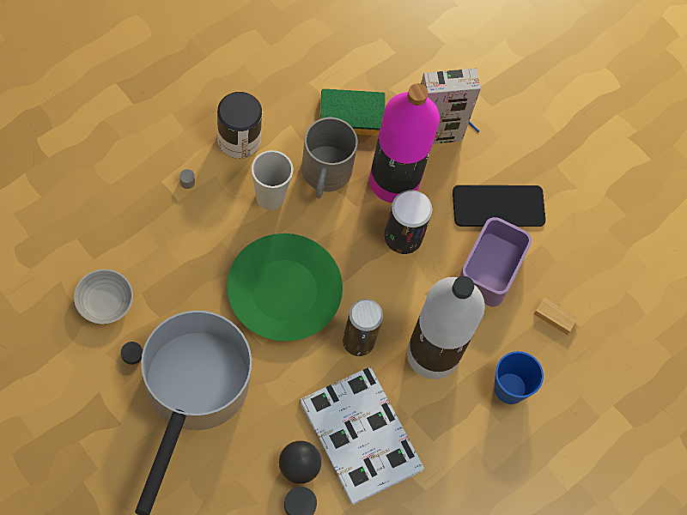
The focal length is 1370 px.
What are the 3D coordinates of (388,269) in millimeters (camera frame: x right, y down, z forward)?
(76, 19, 2307)

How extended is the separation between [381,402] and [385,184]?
1.212 feet

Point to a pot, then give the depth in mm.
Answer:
(191, 381), 2201 mm

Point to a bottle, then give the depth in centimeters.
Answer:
(445, 327), 202.3 centimeters

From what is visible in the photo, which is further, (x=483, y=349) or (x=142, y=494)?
(x=483, y=349)

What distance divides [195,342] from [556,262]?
0.627 m

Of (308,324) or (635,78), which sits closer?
(308,324)

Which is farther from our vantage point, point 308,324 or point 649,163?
point 649,163

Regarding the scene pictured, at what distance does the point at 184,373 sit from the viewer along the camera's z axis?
2205 mm

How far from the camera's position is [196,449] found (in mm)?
2164

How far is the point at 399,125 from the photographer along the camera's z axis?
6.983ft

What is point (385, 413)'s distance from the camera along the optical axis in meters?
2.195

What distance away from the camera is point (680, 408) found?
88.81 inches

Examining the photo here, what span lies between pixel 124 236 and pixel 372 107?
482mm

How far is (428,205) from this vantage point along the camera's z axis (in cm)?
222.3

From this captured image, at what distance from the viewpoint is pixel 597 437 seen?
2225 millimetres

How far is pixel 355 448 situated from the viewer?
2.169m

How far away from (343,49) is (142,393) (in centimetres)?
72.5

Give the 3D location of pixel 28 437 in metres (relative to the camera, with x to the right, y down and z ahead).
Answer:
(-0.492, 0.282, 2.150)
